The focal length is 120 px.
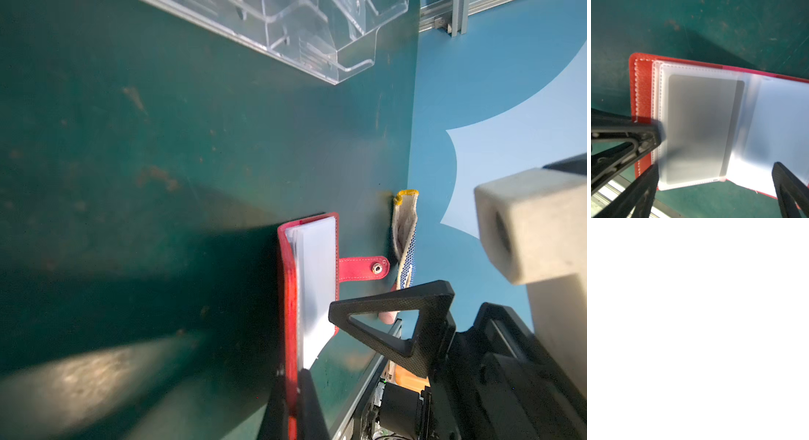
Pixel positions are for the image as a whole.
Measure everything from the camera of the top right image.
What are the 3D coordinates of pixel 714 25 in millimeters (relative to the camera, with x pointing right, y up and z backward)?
(12, 64, -97)

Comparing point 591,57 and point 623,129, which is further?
point 591,57

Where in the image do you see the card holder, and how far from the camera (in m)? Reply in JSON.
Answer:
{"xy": [644, 85], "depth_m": 0.082}

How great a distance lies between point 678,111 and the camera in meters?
0.086

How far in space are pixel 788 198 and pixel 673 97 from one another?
0.098m

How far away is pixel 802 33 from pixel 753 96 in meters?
0.053

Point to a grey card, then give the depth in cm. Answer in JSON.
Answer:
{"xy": [702, 122], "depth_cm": 9.2}

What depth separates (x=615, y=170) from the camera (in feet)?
0.270

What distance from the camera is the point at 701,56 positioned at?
0.107 meters

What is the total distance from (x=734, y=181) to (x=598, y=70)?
186 mm

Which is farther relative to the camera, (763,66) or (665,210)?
(665,210)

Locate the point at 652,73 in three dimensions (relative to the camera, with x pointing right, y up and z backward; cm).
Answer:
(-3.0, 2.1, -8.1)

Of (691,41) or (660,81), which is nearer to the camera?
(660,81)

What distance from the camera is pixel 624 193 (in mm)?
74

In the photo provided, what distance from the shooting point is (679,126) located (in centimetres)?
9.0

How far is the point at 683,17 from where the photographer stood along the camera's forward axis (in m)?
0.104

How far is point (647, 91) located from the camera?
0.083 m

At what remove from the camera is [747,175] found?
4.34 inches

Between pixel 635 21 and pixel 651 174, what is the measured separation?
12.7 cm
